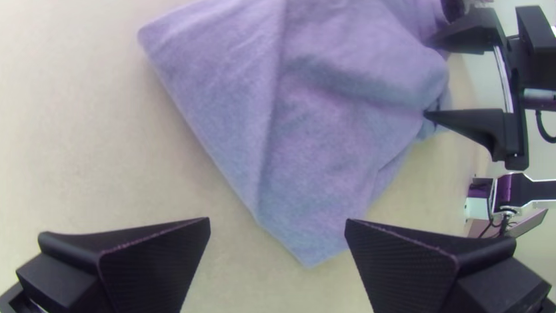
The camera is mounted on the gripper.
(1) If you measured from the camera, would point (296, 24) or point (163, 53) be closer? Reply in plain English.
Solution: It looks like point (163, 53) is nearer.
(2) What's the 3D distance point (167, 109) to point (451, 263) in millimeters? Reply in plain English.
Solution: roughly 140 mm
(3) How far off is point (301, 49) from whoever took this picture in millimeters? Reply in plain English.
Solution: It's about 117 mm away.
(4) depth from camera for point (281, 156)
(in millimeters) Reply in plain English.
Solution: Point (281, 156) sits about 116 mm away.
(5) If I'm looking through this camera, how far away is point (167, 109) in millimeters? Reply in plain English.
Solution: That's 117 mm.
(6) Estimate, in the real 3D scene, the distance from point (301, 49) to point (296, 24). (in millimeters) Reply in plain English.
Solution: About 18 mm.
